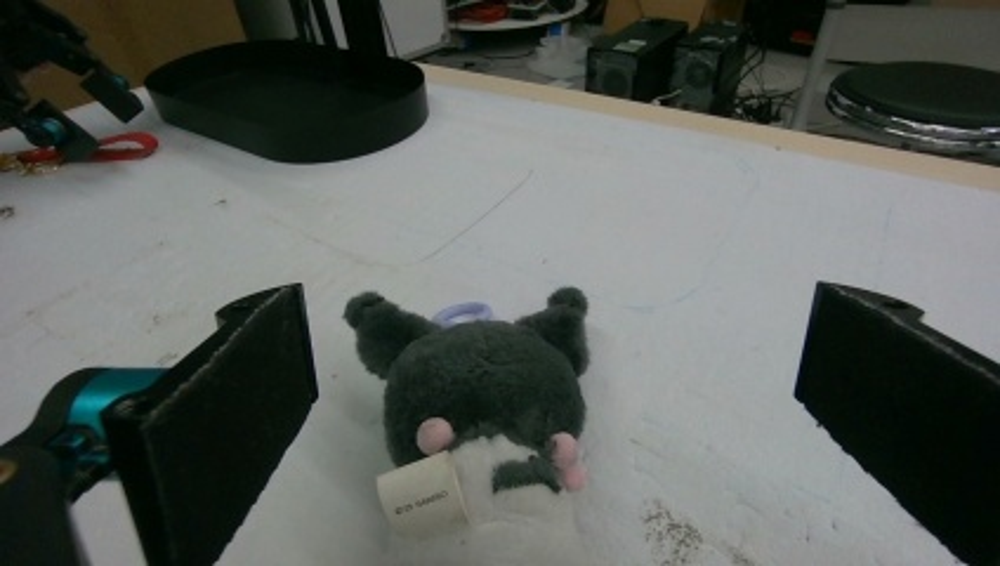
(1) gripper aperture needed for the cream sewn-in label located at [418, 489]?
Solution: 1.7 cm
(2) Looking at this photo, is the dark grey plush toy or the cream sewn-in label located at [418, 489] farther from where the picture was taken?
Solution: the dark grey plush toy
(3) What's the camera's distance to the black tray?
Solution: 47.0 cm
